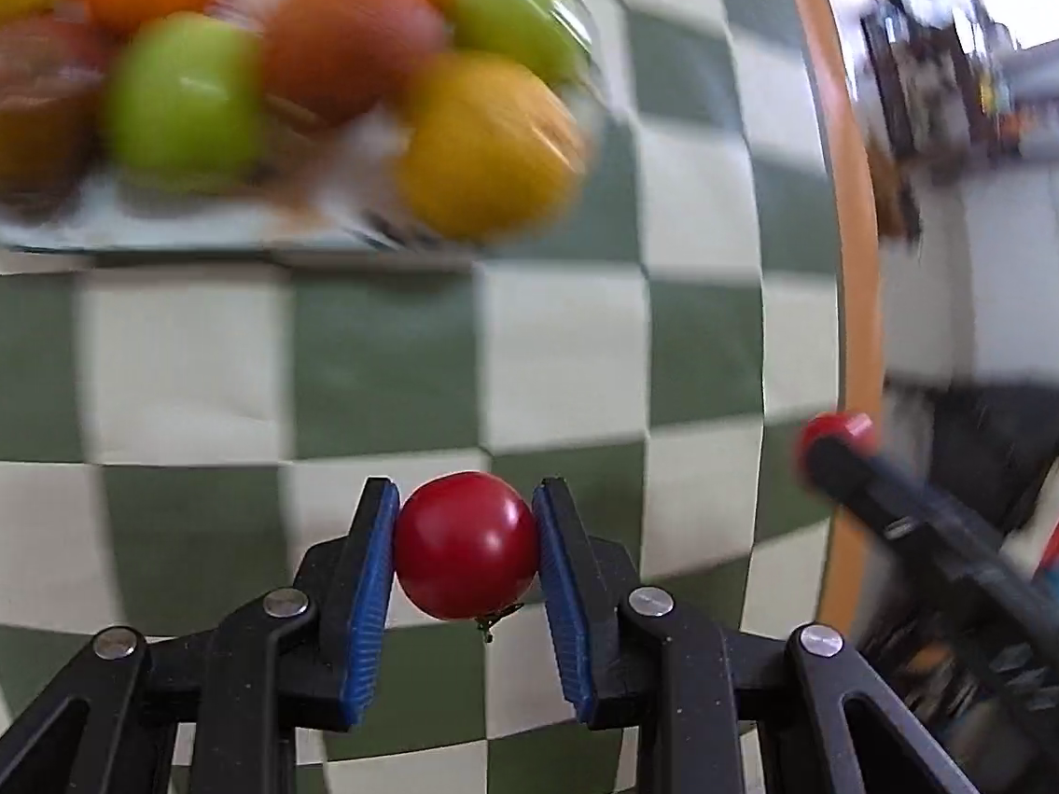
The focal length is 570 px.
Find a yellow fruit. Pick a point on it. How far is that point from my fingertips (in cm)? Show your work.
Where the fingertips would meet: pixel (459, 491), depth ≈ 13.1 cm
Yellow fruit: pixel (495, 154), depth ≈ 16.8 cm
Ahead = object depth - fingertip depth = 16.8 - 13.1 = 3.7 cm
Right of the fingertips ≈ 1.1 cm
Down from the fingertips ≈ -9.2 cm
Straight-line distance = √(ahead² + right² + down²) = √(3.7² + 1.1² + (-9.2)²) = 10.0 cm
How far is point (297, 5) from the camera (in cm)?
14.2
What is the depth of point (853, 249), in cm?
31.0
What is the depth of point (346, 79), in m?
0.153
